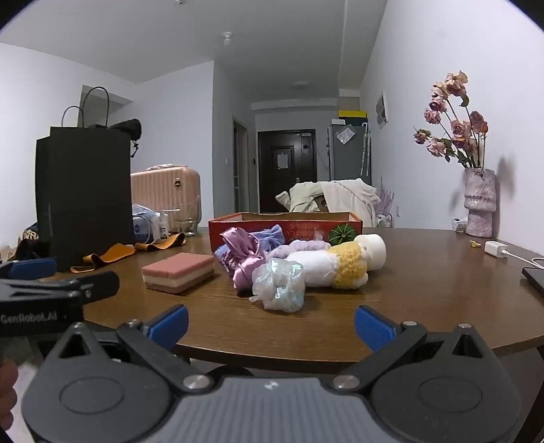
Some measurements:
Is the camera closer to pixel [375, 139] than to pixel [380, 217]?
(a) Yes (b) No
b
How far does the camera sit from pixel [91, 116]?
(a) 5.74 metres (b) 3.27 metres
b
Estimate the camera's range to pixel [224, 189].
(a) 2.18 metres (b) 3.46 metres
b
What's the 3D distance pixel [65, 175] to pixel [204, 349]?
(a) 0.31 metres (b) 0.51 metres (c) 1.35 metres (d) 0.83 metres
b
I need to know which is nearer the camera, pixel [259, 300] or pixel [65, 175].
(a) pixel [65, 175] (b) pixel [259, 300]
b
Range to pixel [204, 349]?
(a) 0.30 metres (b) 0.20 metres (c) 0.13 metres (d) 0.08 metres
b
